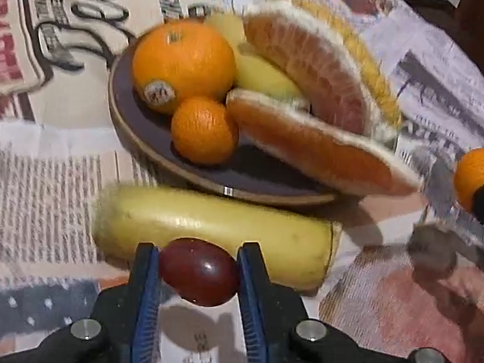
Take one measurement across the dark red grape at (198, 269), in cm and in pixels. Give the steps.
Real size ≈ 2.0 cm
Edges: (191, 302), (206, 241)
Size in the image = √((206 - 191)² + (302 - 241)²) = 63 px
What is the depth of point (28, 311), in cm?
14.8
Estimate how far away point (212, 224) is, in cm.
16.2
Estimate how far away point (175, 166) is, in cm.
20.1
